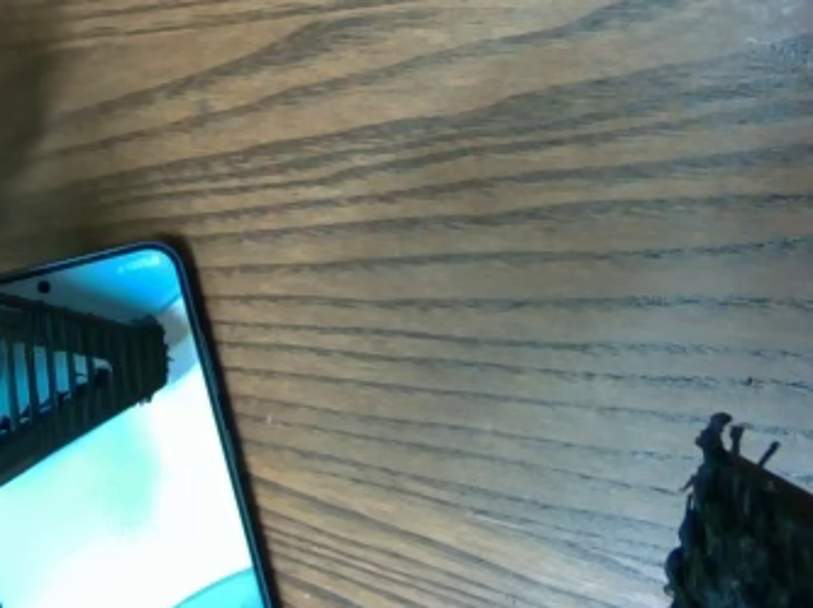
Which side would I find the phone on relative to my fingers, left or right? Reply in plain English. Going by the photo, left.
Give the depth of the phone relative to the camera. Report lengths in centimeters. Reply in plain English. Estimated at 25.9 cm.
